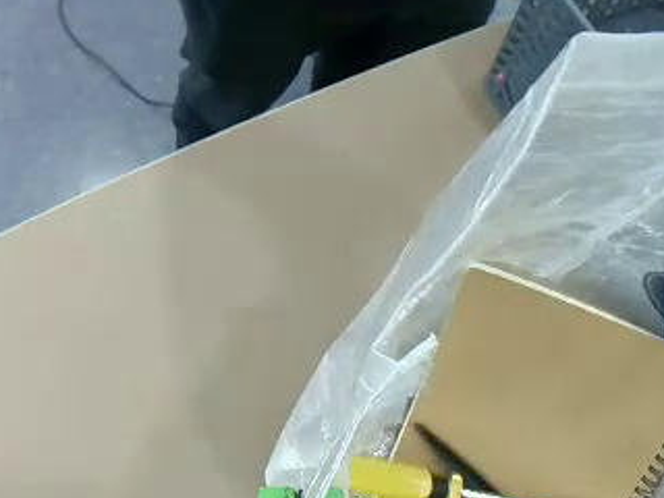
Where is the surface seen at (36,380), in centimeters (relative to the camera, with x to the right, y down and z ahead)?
(-16.6, 7.2, 39.5)

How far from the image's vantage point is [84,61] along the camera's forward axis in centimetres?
146.1

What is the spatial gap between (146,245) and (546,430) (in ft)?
0.81

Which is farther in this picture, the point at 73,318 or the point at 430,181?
the point at 430,181

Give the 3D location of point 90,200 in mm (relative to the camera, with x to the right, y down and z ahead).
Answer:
(-145, -31, 438)

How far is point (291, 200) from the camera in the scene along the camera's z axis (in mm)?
458

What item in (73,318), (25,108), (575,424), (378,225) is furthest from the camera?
(25,108)

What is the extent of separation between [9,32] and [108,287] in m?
1.28

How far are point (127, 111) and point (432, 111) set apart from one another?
3.494ft

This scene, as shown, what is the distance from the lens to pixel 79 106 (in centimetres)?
142.4

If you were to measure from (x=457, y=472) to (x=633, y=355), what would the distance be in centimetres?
10.0

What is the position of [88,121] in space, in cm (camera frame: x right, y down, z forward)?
(-47.6, -25.7, 141.5)

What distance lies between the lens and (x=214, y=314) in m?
0.43

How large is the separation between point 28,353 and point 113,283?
64 millimetres

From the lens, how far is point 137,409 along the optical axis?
39.9 cm

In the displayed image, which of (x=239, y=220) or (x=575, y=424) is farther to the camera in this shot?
(x=239, y=220)

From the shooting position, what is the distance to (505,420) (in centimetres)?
32.7

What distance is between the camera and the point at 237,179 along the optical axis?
0.46m

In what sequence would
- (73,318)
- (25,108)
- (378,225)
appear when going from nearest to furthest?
(73,318) → (378,225) → (25,108)

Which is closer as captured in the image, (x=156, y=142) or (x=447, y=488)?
(x=447, y=488)

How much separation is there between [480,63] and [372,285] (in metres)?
0.19

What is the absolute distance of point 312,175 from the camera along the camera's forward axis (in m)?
0.47

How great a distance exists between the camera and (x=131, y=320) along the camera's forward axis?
416mm
